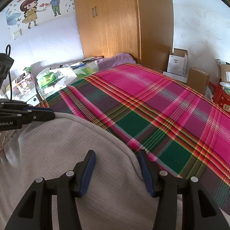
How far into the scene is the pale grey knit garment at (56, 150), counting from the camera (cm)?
approximately 12.0 centimeters
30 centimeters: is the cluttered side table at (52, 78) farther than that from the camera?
yes
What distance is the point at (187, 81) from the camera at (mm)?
approximately 722 millimeters
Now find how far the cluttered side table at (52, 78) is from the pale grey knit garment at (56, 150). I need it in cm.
approximately 72.7 centimeters
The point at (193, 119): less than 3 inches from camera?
no
